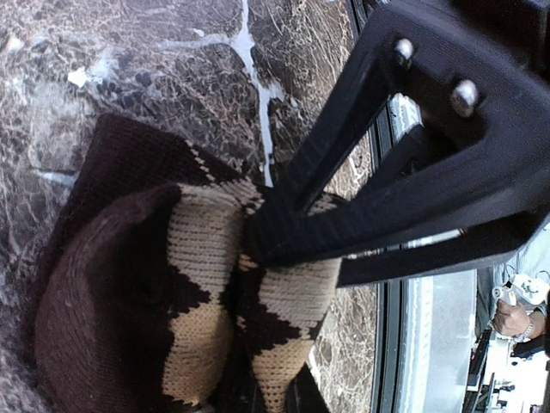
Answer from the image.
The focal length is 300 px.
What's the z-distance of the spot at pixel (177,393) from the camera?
Roughly 2.7 inches.
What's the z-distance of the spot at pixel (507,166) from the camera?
Roughly 1.8 inches.
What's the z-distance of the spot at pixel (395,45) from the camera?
Roughly 2.5 inches.
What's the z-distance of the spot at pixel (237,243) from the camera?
Roughly 3.3 inches.
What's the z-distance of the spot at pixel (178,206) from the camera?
Roughly 3.0 inches.
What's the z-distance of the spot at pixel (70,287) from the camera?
Roughly 2.4 inches.
